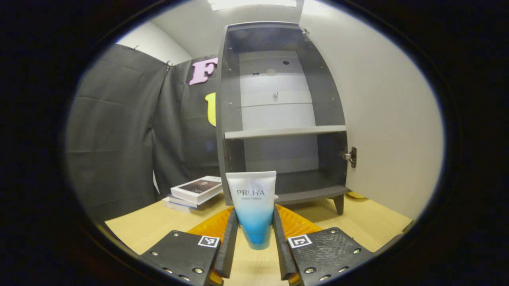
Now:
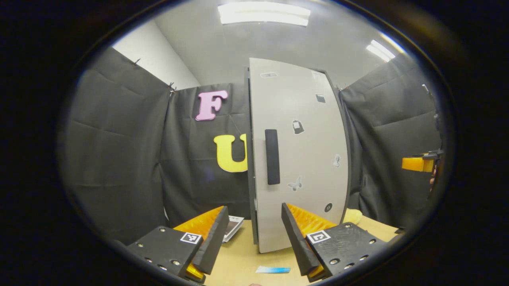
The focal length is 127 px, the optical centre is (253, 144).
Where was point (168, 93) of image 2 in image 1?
[165, 69]
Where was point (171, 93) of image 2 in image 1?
[167, 69]
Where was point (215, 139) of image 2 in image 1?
[207, 97]
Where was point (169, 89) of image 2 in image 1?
[166, 66]
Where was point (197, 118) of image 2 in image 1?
[190, 83]
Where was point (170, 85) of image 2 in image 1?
[167, 62]
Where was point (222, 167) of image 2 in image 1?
[211, 123]
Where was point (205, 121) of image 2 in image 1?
[198, 84]
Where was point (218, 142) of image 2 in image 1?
[209, 99]
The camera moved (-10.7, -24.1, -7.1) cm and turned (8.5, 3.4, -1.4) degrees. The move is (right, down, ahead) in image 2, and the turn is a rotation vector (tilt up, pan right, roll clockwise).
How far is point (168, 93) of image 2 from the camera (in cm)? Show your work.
Match in image 1: (165, 69)
Lens distortion: too large to triangulate
Depth ≈ 101.6 cm
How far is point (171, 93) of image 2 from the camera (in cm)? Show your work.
Match in image 1: (167, 69)
Lens distortion: too large to triangulate
Depth ≈ 106.0 cm
